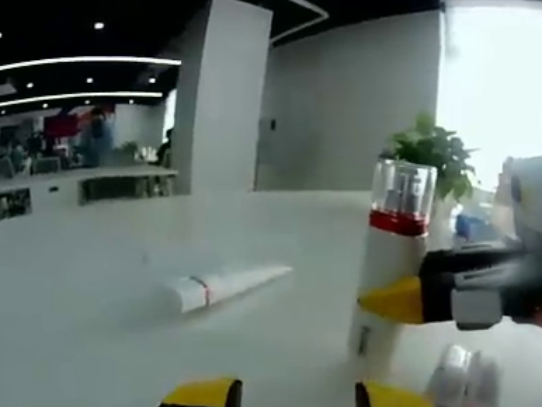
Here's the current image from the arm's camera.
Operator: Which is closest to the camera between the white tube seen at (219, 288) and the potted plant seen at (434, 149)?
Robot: white tube
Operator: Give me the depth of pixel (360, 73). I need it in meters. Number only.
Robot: 2.628
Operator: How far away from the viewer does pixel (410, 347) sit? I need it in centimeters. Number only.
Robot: 23.4
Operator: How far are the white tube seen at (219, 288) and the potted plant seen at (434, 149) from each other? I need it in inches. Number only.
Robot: 35.2
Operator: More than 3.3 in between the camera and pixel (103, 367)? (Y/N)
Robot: Y
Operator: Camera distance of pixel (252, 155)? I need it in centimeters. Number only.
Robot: 298.1
